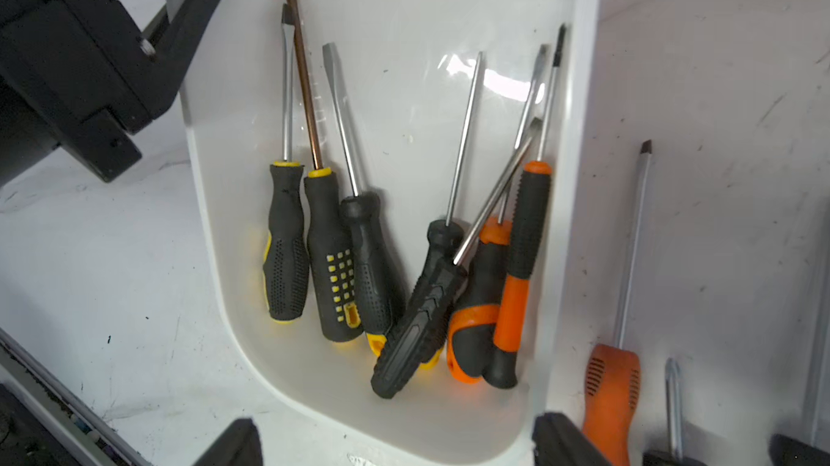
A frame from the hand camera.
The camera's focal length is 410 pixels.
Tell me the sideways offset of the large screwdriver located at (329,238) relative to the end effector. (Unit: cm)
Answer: 3.7 to the left
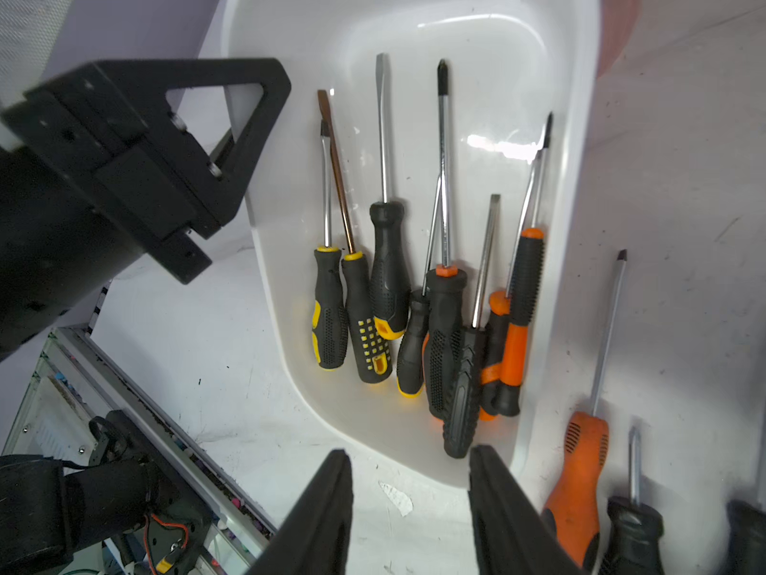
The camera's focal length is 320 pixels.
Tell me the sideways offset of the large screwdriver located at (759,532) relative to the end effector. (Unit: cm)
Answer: 16.7 to the right
